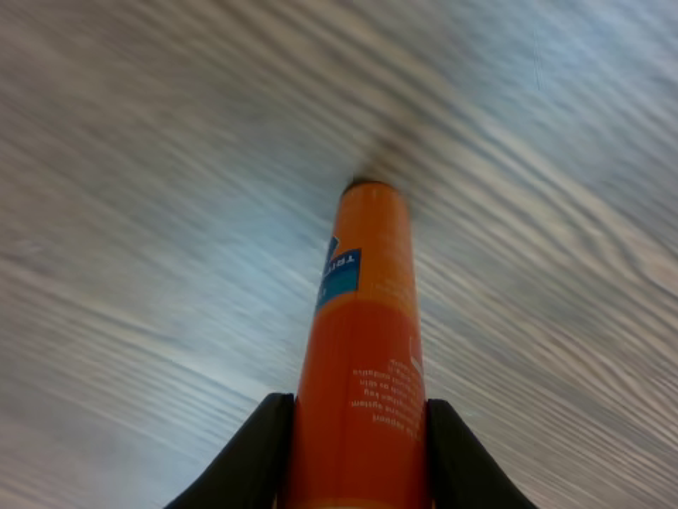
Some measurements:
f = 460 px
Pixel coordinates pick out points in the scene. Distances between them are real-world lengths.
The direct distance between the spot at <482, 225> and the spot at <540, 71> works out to 0.056 metres.
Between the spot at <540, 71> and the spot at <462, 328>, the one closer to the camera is the spot at <540, 71>.
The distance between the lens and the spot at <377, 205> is 0.150 metres.
